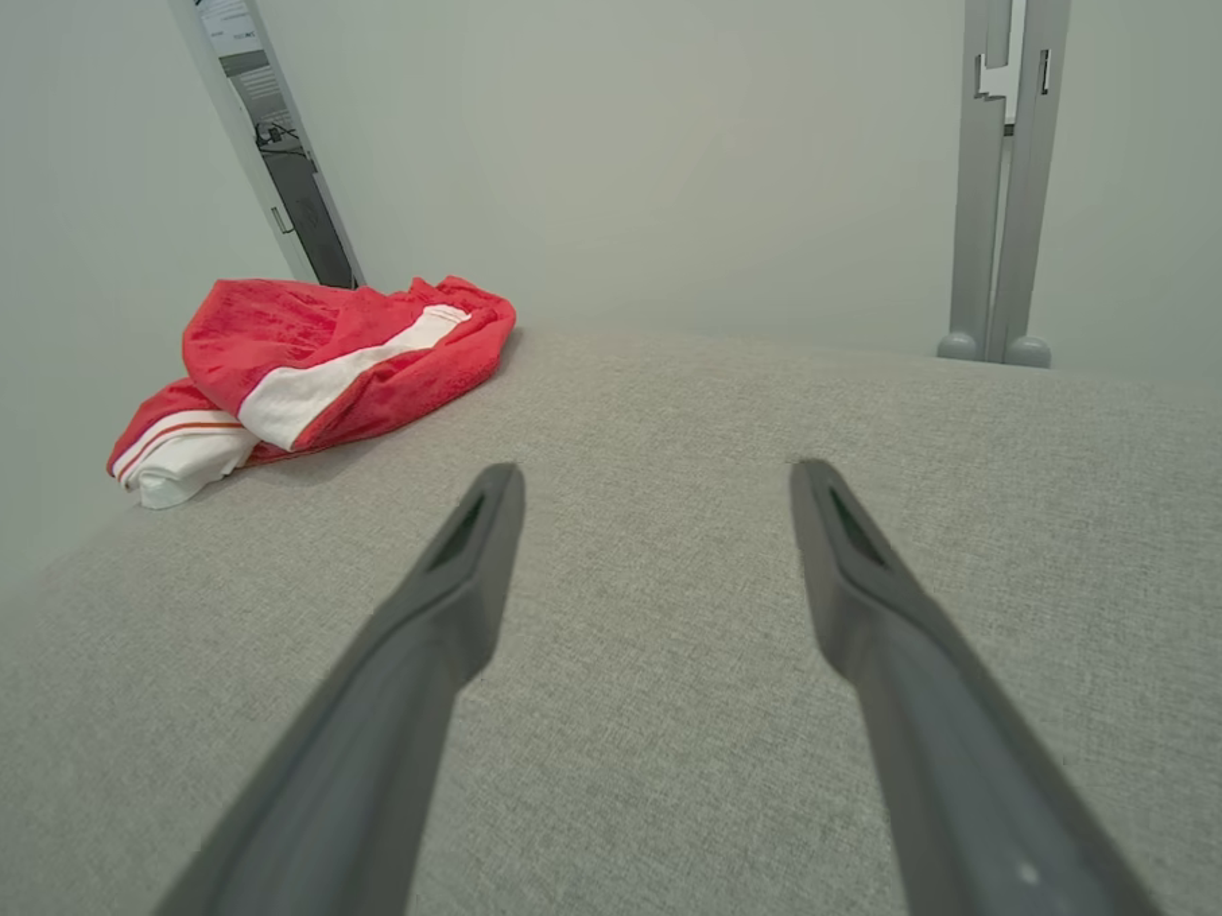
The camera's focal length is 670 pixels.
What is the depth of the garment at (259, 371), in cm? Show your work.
Real size ≈ 27.9 cm
Edge pixels: (134, 414), (489, 293)
Apparent size = √((489 - 134)² + (414 - 293)²) = 375 px
Distance = focal length · real size / apparent size = 670 · 27.9 / 375 = 49.8 cm
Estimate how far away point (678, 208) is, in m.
0.793
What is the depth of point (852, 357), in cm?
42.9
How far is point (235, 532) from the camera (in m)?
0.391
